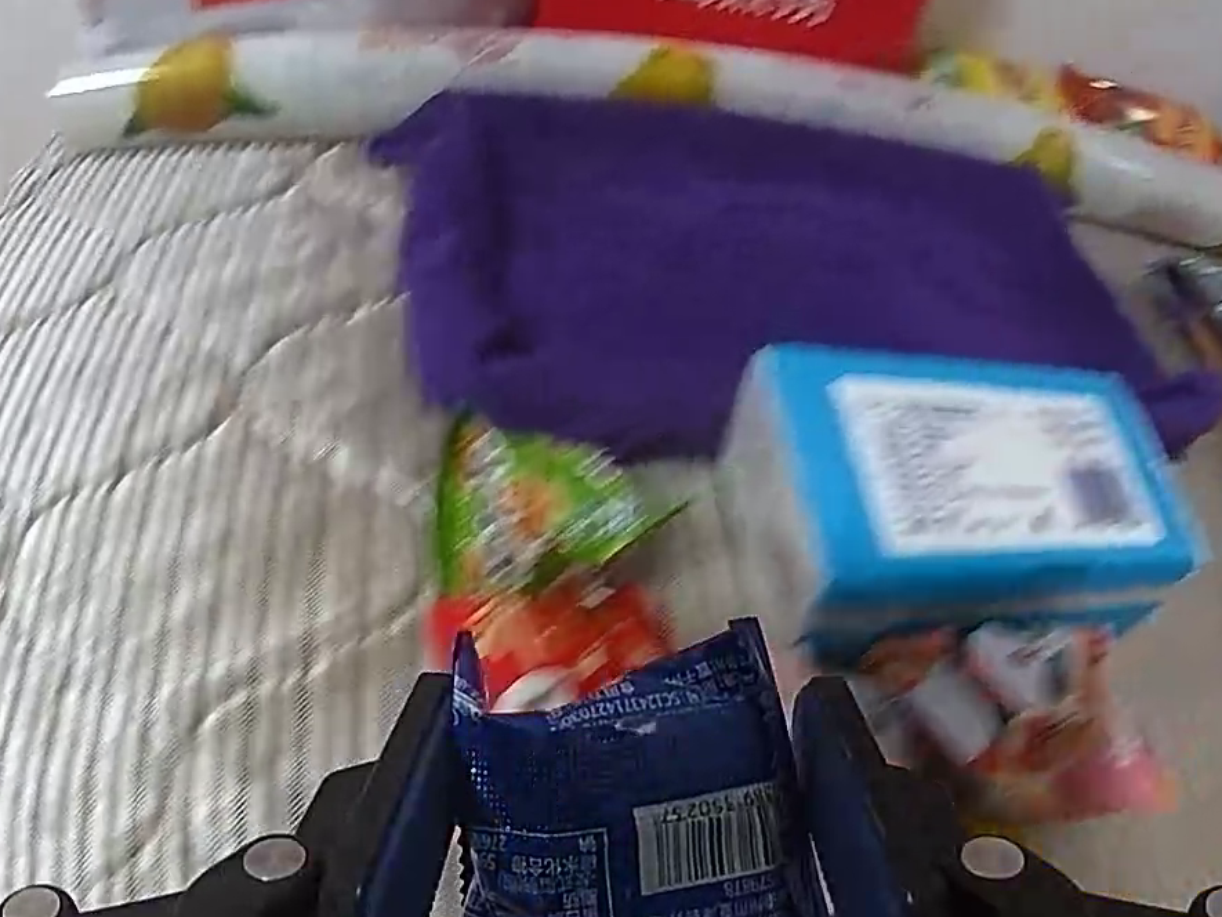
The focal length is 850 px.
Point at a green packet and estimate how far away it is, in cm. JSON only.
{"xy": [533, 508], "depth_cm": 22.9}
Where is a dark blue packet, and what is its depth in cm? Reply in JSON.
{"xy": [633, 826], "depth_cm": 10.3}
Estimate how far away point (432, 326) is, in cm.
27.0
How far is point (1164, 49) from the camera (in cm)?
56.8
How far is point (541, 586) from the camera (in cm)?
23.3
